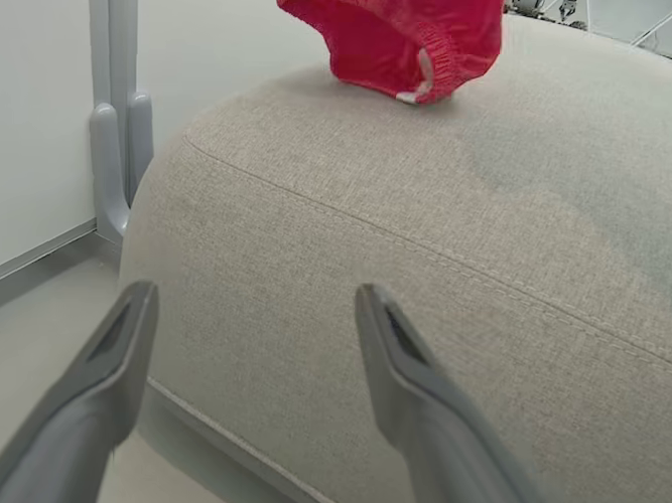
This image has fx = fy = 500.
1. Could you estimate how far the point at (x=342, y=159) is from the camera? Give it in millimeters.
328 millimeters.
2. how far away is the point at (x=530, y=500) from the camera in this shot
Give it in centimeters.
6.5 centimeters.
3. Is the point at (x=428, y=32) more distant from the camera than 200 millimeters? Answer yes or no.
Yes.
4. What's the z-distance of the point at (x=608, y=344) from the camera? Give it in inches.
10.6 inches.
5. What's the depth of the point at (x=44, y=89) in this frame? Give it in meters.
0.489 meters.
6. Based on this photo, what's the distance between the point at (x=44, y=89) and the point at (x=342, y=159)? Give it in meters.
0.375 meters.
